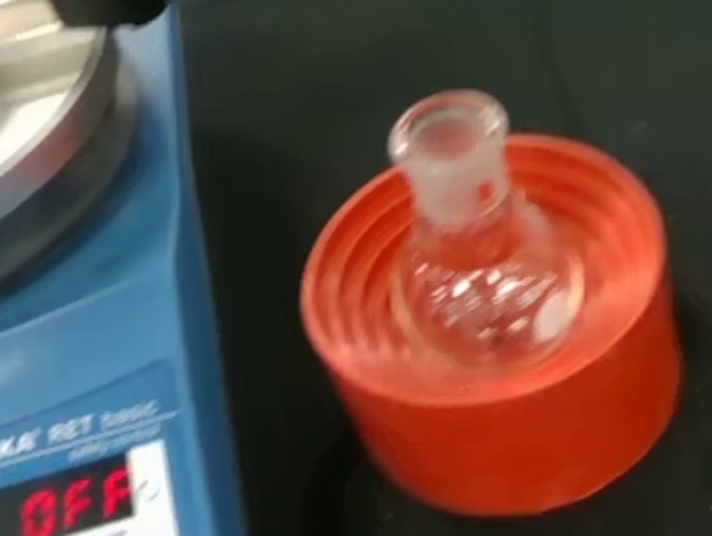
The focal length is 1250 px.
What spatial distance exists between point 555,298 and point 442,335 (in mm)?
30

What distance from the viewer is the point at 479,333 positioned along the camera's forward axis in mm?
313

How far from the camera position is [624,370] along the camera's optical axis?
30.0 centimetres

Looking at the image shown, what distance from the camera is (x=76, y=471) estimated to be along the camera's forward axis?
0.306m

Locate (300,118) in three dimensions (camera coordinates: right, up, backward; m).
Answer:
(-0.020, 0.055, -0.458)

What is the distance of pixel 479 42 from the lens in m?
0.462

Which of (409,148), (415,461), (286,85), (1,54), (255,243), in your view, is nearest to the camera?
(409,148)

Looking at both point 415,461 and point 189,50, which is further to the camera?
point 189,50

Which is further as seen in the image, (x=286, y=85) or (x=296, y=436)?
(x=286, y=85)

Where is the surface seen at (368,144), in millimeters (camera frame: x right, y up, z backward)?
(4, 43, -438)

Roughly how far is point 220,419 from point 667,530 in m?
0.116

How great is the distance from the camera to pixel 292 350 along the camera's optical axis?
1.253 feet

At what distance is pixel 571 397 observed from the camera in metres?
0.294

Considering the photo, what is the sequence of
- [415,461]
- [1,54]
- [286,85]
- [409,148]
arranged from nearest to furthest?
[409,148] → [415,461] → [1,54] → [286,85]

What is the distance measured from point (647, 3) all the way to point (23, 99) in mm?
228

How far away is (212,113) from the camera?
1.555 feet

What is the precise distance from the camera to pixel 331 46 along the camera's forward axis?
0.484m

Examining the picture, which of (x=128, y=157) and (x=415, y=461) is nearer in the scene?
(x=415, y=461)

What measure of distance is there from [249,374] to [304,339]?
2.0 centimetres

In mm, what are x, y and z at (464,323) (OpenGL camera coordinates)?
(27, -14, -314)

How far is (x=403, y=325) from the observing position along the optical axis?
12.86 inches

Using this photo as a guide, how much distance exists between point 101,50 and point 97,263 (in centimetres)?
6.1

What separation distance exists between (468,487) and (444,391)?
3.3 centimetres
